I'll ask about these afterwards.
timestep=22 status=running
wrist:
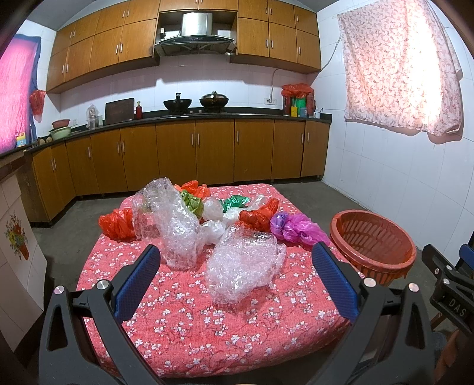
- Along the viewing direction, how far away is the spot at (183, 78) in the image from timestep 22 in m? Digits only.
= 1.84
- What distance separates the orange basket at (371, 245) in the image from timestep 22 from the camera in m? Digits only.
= 0.47
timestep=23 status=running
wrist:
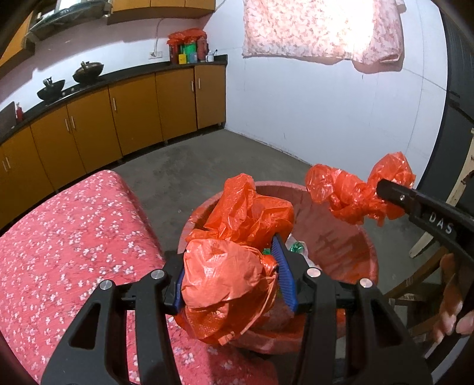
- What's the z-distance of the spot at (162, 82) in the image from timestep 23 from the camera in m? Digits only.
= 1.27
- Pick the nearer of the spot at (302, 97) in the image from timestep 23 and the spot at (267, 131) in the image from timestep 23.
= spot at (302, 97) in the image from timestep 23
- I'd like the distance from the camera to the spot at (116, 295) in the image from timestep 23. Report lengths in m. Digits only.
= 0.06
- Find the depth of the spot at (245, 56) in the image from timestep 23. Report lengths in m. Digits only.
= 1.34
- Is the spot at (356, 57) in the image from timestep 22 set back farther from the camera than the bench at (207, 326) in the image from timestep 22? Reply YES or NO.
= YES
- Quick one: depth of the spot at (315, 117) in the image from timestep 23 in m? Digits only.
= 1.16
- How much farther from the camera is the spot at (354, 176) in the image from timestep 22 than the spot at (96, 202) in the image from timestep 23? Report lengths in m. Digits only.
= 1.33
